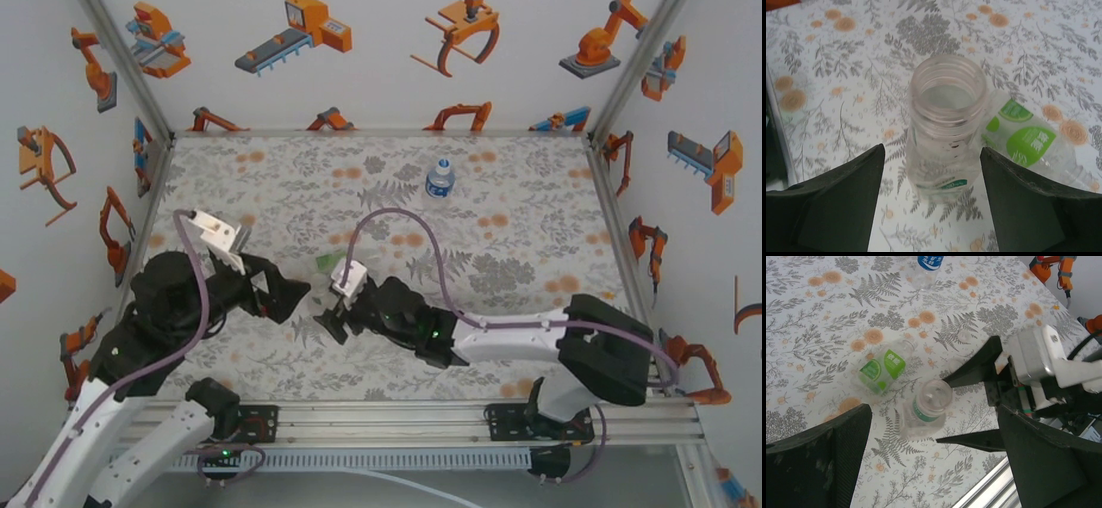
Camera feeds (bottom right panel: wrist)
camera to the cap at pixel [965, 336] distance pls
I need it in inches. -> 20.9 in
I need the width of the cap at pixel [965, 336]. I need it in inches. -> 1.3 in
